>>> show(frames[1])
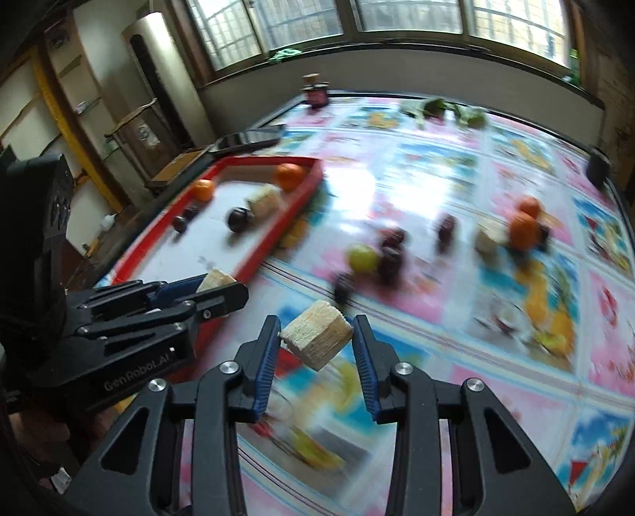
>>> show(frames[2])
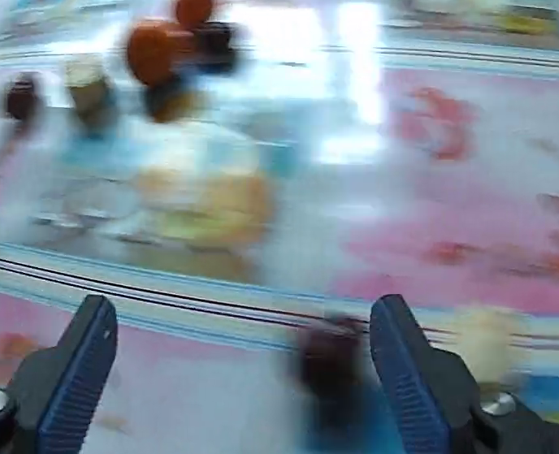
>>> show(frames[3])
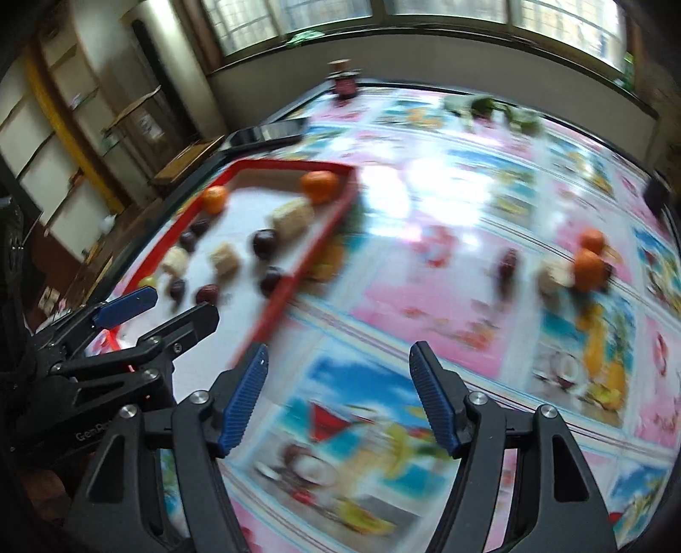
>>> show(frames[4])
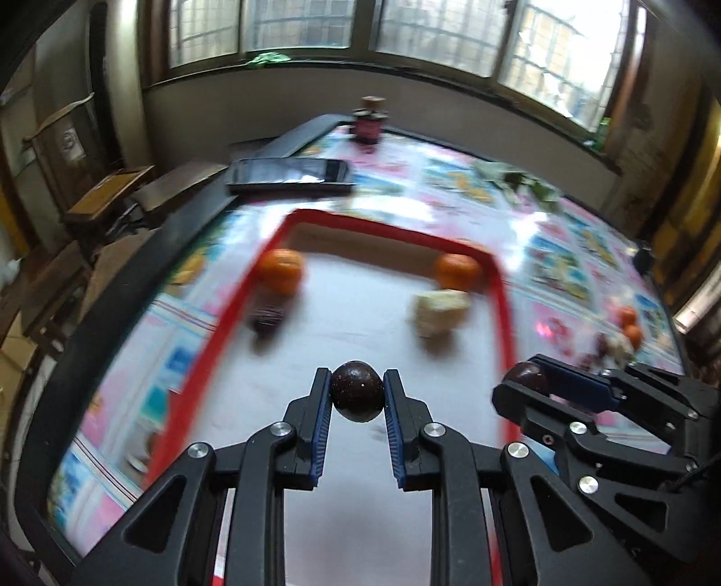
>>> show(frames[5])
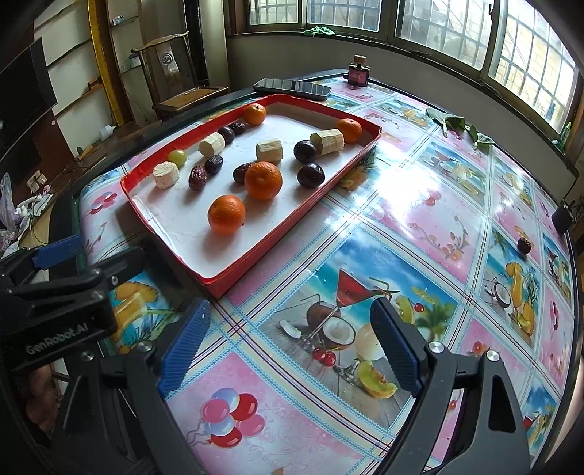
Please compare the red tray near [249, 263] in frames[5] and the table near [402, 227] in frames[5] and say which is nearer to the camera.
the red tray

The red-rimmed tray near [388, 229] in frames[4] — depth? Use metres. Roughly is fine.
0.25 m

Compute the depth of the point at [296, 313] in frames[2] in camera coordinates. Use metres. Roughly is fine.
0.18 m

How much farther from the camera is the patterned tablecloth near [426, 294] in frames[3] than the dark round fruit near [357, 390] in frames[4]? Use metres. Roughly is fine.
0.09 m

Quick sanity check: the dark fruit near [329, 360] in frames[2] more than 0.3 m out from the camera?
no

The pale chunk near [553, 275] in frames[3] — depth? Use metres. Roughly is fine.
0.15 m

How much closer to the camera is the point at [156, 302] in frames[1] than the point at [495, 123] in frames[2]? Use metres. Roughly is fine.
0.07 m

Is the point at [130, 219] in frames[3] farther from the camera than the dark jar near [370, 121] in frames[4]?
yes

